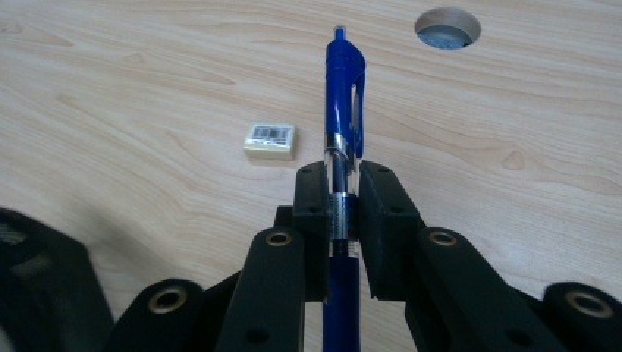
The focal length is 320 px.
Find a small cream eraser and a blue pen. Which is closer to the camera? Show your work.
Small cream eraser: pixel (270, 138), depth ≈ 20.6 cm
Blue pen: pixel (344, 273), depth ≈ 9.3 cm
Comparison: 9.3 < 20.6
Closer: blue pen
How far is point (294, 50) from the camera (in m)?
0.260
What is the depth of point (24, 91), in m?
0.275
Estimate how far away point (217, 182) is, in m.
0.210
